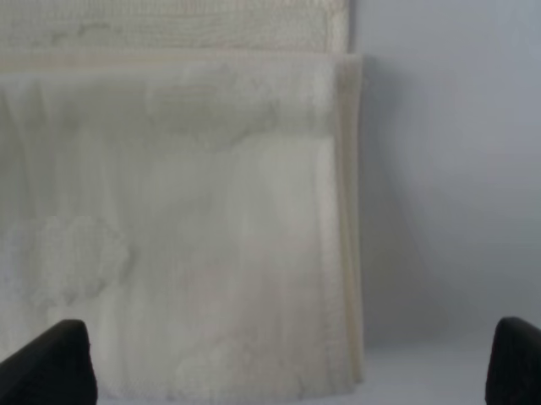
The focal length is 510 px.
The image puts the point at column 507, row 337 at a depth of ten centimetres.
A string stretched from the point at column 493, row 148 to the point at column 140, row 380 would measure fourteen centimetres.
The estimated depth of the point at column 458, row 278 from the camera is nineteen centimetres.
